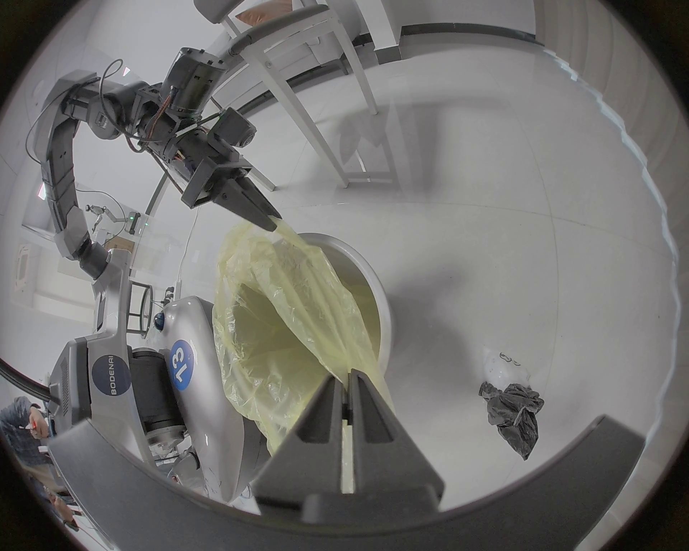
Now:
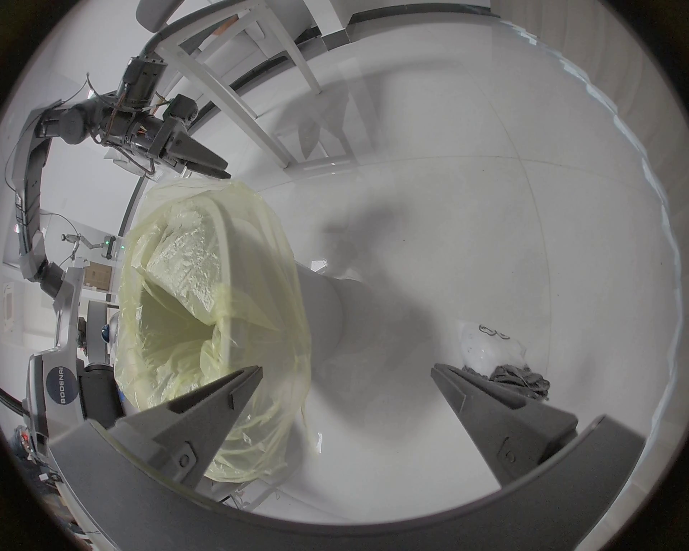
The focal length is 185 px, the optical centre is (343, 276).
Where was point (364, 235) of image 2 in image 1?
[418, 268]
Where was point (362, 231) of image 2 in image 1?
[417, 263]
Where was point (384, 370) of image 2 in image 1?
[422, 379]
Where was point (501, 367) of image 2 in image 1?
[512, 384]
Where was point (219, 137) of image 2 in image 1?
[265, 138]
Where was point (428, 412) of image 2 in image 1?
[452, 415]
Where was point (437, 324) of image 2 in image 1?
[468, 347]
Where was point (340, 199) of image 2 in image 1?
[398, 231]
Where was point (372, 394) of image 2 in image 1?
[410, 397]
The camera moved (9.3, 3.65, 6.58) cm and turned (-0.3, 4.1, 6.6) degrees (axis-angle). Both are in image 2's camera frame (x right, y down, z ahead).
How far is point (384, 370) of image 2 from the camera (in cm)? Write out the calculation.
Match in image 1: (422, 379)
Lens distortion: too large to triangulate
Estimated depth ≈ 27.2 cm
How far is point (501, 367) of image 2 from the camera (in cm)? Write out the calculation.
Match in image 1: (512, 384)
Lens distortion: too large to triangulate
Estimated depth ≈ 14.3 cm
